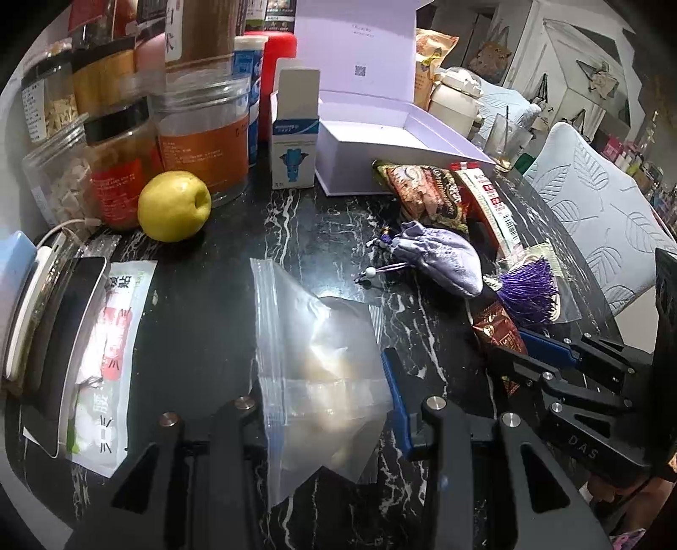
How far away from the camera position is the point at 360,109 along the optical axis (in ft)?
1.19

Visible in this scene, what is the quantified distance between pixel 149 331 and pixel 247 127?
17.6 cm

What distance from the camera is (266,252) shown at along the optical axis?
183mm

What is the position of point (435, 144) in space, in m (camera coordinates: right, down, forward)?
(0.159, -0.228, 0.351)

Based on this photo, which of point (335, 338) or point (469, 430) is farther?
point (335, 338)

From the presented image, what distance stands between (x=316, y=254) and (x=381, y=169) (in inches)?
4.03

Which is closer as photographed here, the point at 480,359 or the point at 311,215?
the point at 480,359

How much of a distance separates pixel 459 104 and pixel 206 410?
21.23 inches

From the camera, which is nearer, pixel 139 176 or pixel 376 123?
pixel 139 176

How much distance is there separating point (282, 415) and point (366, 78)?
18.15 inches

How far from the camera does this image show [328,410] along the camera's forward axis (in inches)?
3.57

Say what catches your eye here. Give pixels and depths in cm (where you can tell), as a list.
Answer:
- yellow-green apple (174, 206): 14.2 cm
- small white-blue carton (294, 140): 19.3 cm
- white sachet (110, 356)
- phone (64, 347)
- clear zip bag (322, 356)

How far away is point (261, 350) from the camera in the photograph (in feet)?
0.29

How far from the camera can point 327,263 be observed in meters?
0.19

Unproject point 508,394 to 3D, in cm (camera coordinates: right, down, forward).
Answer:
(12.3, 7.8, 14.4)

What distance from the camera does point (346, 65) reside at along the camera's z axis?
0.30 m

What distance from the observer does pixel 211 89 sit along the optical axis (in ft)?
0.42

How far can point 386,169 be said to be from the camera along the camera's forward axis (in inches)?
8.41
